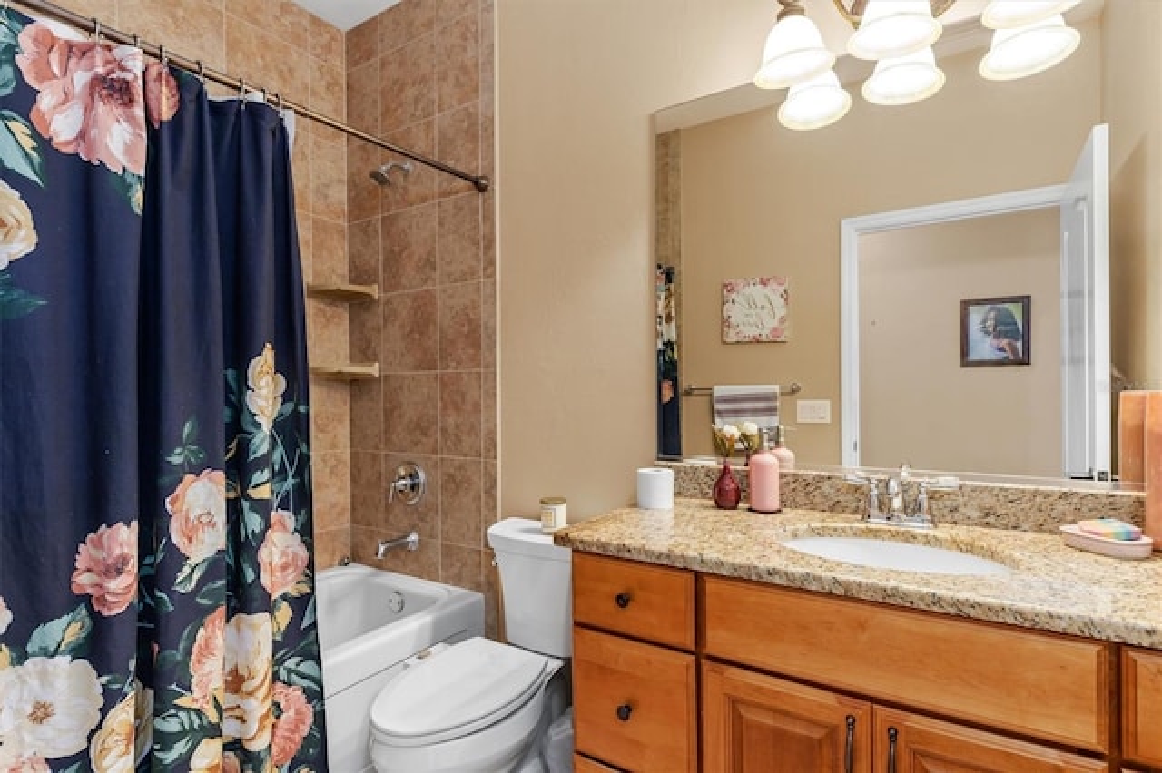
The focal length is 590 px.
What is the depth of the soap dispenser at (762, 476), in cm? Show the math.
Edges: (760, 428), (761, 513)
Physical size ≈ 21.6 cm
Size in pixels = √((761 − 760)² + (513 − 428)²) = 85 px
Distance = focal length × physical size ÷ size in pixels = 590 × 21.6 ÷ 85 = 149.9 cm
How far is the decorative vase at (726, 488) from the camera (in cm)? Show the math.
Edges: (726, 460), (726, 510)
Physical size ≈ 13.1 cm
Size in pixels = 510 − 460 = 50 px
Distance = focal length × physical size ÷ size in pixels = 590 × 13.1 ÷ 50 = 154.6 cm
